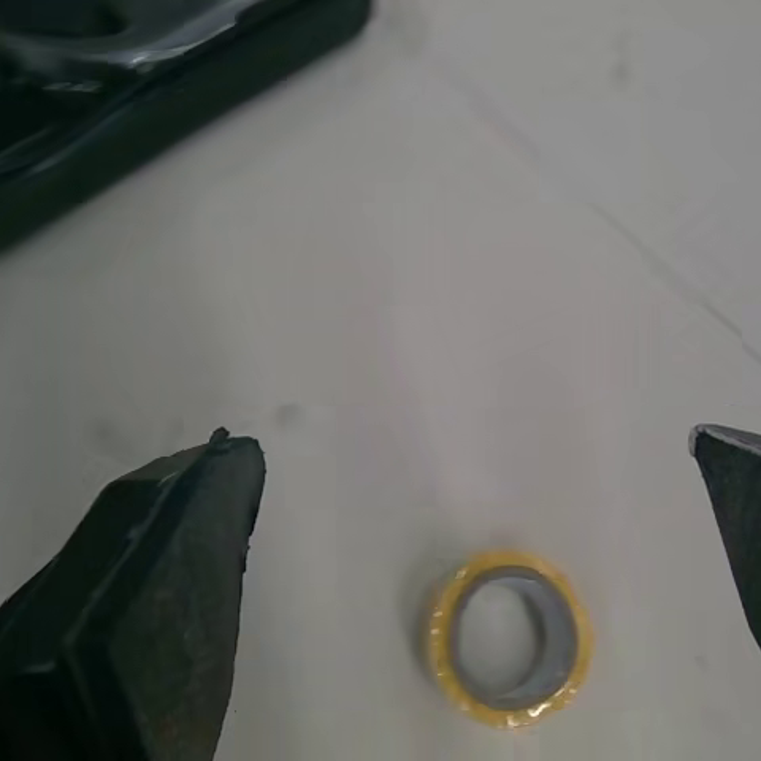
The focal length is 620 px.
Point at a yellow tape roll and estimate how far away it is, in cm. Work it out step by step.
Position in the image: (495, 563)
Edges: (468, 561), (544, 714)
Apparent size = √((544 - 468)² + (714 - 561)²) = 171 px
Actual size ≈ 4.8 cm
Depth = focal length × actual size / apparent size = 620 × 4.8 / 171 = 17.4 cm
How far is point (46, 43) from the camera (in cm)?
20.6
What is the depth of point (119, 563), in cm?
6.0
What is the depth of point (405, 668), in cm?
16.9
